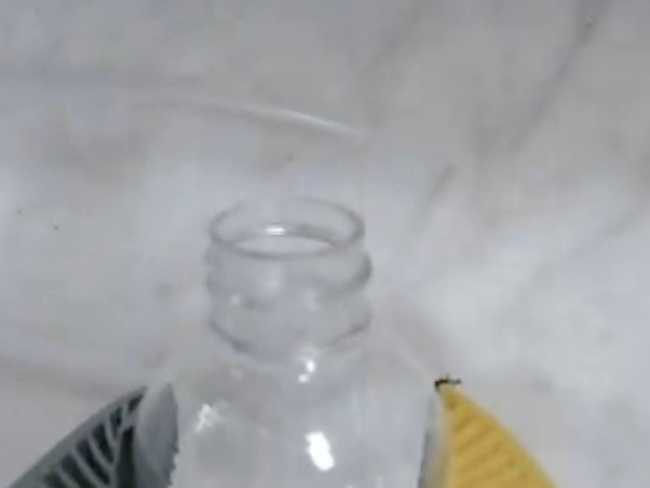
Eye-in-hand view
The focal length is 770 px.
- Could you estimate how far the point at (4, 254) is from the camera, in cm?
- 13 centimetres
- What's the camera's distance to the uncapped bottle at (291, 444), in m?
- 0.13 metres
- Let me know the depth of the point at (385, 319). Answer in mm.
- 139 millimetres
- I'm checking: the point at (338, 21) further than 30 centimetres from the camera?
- no
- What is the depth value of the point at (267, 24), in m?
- 0.13 metres
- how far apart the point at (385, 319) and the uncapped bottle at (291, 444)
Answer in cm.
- 3 centimetres
